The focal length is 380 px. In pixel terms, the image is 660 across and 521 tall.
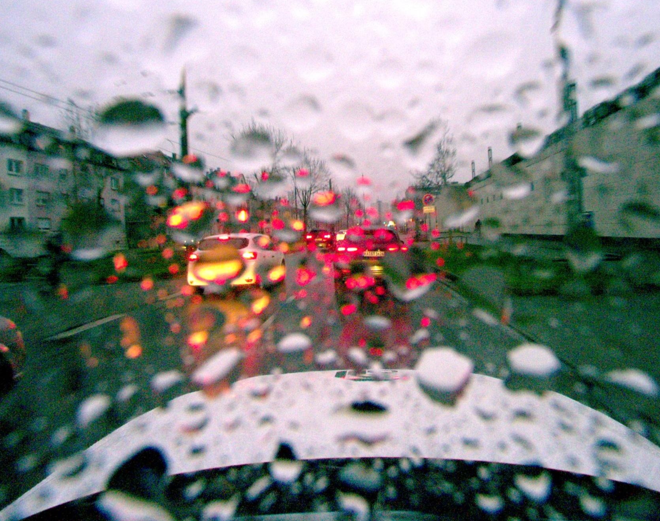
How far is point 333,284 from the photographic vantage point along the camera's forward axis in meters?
8.49

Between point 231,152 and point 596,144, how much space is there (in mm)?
19916

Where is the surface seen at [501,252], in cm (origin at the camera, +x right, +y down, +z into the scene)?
(662, -31, 1436)

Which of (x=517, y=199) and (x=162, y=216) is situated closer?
(x=162, y=216)

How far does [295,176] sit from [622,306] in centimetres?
2858

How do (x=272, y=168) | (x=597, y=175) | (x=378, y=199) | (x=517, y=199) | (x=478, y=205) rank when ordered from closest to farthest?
(x=378, y=199) < (x=597, y=175) < (x=272, y=168) < (x=517, y=199) < (x=478, y=205)

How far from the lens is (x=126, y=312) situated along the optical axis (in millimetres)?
8018

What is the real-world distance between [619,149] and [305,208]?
2643 centimetres

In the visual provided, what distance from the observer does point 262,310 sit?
9.31m

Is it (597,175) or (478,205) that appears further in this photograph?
(478,205)

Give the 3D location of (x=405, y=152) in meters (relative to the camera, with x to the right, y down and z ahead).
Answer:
(3.85, -5.39, 18.79)

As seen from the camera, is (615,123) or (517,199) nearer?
(615,123)

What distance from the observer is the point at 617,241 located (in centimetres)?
1596

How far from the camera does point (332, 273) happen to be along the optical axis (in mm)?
8541

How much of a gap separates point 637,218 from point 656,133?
3.41 meters

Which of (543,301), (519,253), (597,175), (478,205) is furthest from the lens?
(478,205)

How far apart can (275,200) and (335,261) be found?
5769 centimetres

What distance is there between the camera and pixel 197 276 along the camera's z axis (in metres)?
8.99

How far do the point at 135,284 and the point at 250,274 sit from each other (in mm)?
5552

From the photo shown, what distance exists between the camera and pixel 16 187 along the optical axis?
4395cm

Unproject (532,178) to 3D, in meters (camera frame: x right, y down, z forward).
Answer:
(14.17, -5.65, 25.36)

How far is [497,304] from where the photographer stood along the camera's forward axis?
703 cm

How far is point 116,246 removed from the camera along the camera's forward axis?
58957 mm
